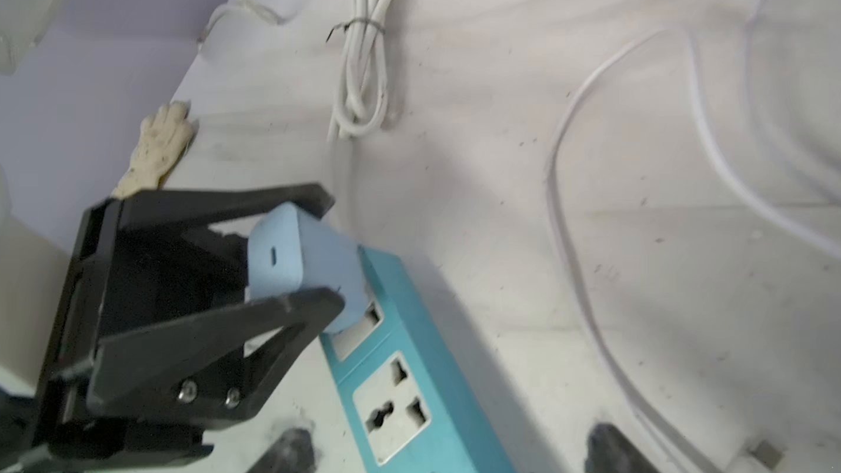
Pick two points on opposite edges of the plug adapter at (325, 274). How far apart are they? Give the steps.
True span: about 5.8 cm
Edge pixels: (248, 242), (369, 293)
Span in pixels = sqrt((369 - 248)^2 + (293 - 242)^2) = 131 px
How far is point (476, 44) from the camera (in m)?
0.254
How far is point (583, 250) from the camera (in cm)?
18.5
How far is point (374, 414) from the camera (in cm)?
18.4
